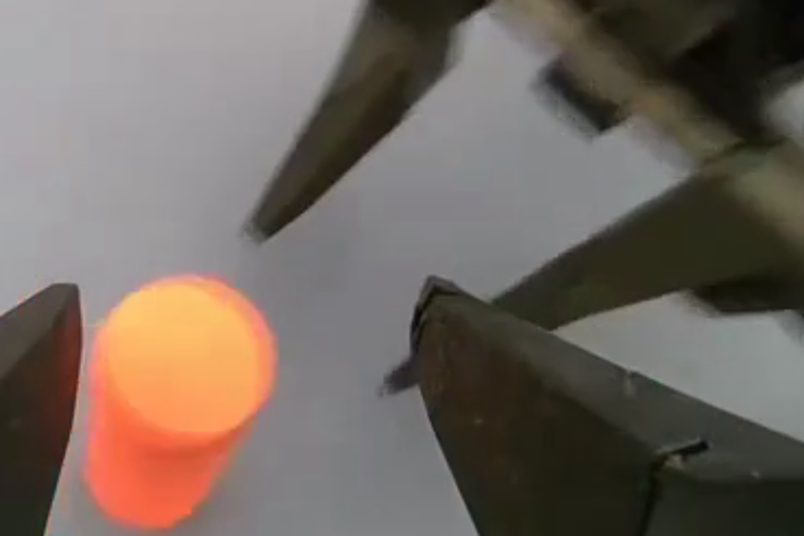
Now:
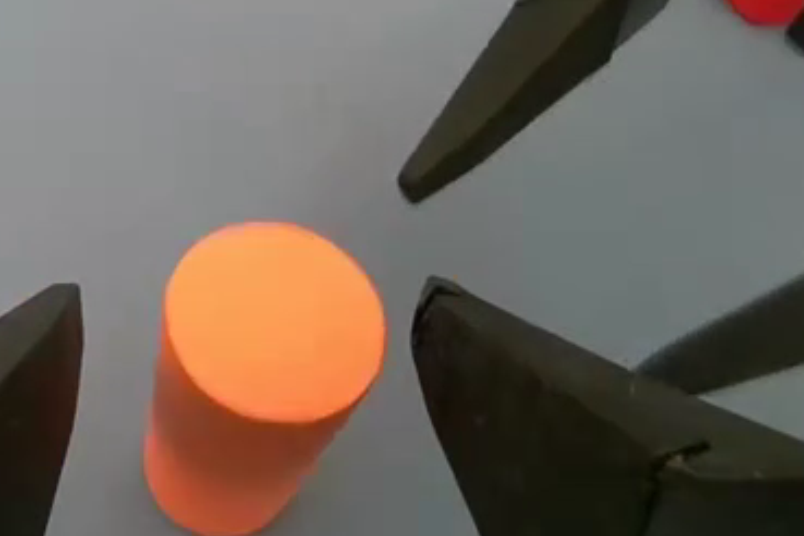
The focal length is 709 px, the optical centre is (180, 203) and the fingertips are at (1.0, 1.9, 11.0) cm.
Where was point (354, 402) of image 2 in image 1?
[247, 418]
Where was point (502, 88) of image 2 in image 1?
[318, 154]
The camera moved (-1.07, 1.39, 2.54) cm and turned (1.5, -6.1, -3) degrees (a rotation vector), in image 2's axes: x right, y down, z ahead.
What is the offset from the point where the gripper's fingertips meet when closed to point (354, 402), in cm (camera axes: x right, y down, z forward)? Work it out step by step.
Match in image 1: (247, 418)
Lens distortion: small
Corrected for the turn = (247, 418) rotated by (-1.5, 6.1, 3) degrees = (313, 447)
Shift in y = 447 - 402 = 45 px
Pixels from centre = 447 - 203 = 244 px
Depth = (focal length * move down - pixels from centre * move ahead) / shift = (709 * 1.39 - 244 * 2.54) / 45 = (985.51 - 619.76) / 45 = 365.75 / 45 = 8.1 cm
Right of the camera = (x - centre x) * depth / focal length = (354 - 180) * 8.1 / 709 = 2.0 cm
Down from the camera = (y - centre y) * depth / focal length = (402 - 203) * 8.1 / 709 = 2.3 cm
Offset = (right, down, depth) - fingertips = (2.0, 2.3, 8.1) - (1.0, 1.9, 11.0) = (1.0, 0.4, -2.9) cm
Would the fingertips close on that exact spot? maybe
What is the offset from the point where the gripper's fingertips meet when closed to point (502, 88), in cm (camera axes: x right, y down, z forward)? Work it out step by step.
Match in image 1: (318, 154)
Lens distortion: small
Corrected for the turn = (318, 154) rotated by (-1.5, 6.1, 3) degrees = (400, 181)
Shift in x = 400 - 502 = -102 px
Pixels from centre = 400 - 180 = 220 px
Depth = (focal length * move right - pixels from centre * move ahead) / shift = (709 * (-1.07) - 220 * 2.54) / (-102) = (-758.63 - 558.8) / (-102) = -1317.43 / (-102) = 12.9 cm
Right of the camera = (x - centre x) * depth / focal length = (502 - 180) * 12.9 / 709 = 5.9 cm
Down from the camera = (y - centre y) * depth / focal length = (88 - 203) * 12.9 / 709 = -2.1 cm
Offset = (right, down, depth) - fingertips = (5.9, -2.1, 12.9) - (1.0, 1.9, 11.0) = (4.9, -4.0, 1.9) cm
Would the fingertips close on that exact spot? no
